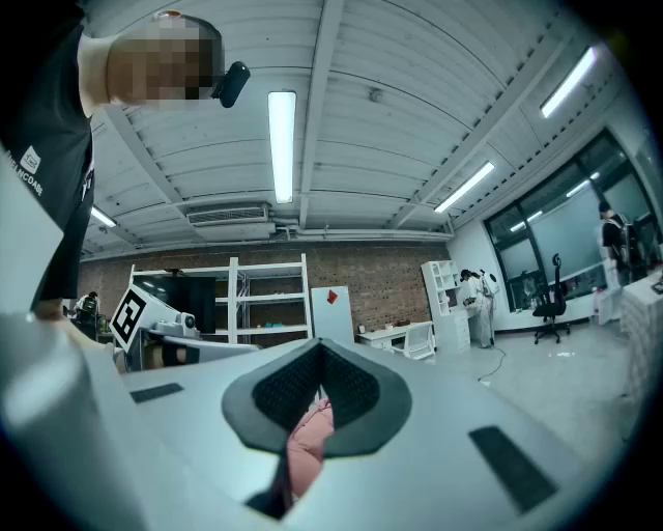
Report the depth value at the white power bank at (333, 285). No white power bank in view, so I can't say.
At what distance from the camera does the spot at pixel (396, 173) appear? 1.90 m
Point to a brick wall. (270, 286)
